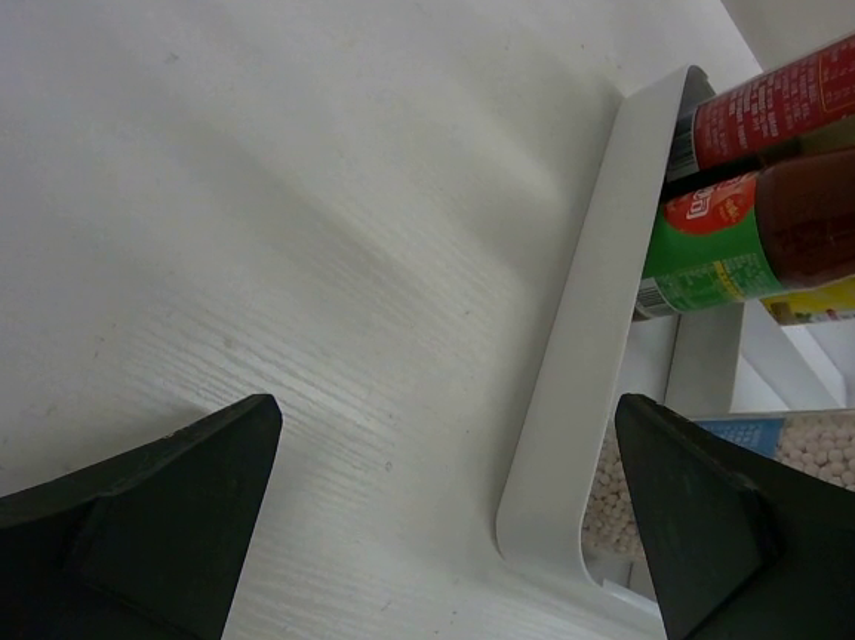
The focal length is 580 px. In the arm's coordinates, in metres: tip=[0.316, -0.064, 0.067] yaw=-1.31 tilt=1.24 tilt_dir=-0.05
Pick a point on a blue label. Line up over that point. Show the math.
Blue label: at (759, 434)
Spot straight below the gripper: (339, 423)
Gap right in the image ≈ 0.100 m
Gap up in the image ≈ -0.005 m
Image right, in the arm's axes = (cos(yaw), sin(yaw)) = (cos(-1.31), sin(-1.31)) = (0.258, -0.966)
Image up, in the arm's axes = (-sin(yaw), cos(yaw)) = (0.966, 0.258)
Move = gap right * image right + gap up * image up = 0.100 * (0.258, -0.966) + (-0.005) * (0.966, 0.258) = (0.021, -0.098) m
Goal = tip + move = (0.316, -0.064) + (0.021, -0.098) = (0.337, -0.162) m
Length of the move = sqrt(0.021^2 + (-0.098)^2) = 0.100 m
Lined up before moving (within 0.02 m)? 0.100 >= 0.02, so no
